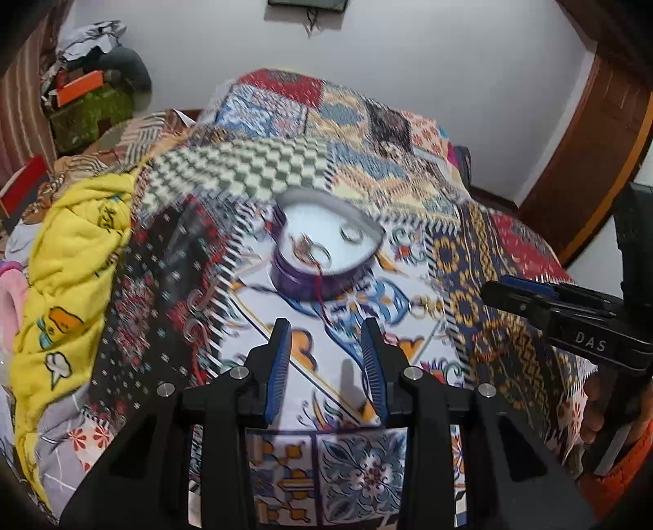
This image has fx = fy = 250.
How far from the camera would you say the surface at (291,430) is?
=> 122 millimetres.
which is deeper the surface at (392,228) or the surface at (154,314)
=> The surface at (392,228).
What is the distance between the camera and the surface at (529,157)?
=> 1426 millimetres.
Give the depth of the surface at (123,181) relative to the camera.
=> 306 millimetres.
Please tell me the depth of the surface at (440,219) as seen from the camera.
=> 279 millimetres.
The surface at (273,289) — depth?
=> 185 millimetres.
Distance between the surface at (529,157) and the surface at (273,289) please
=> 2294 millimetres.
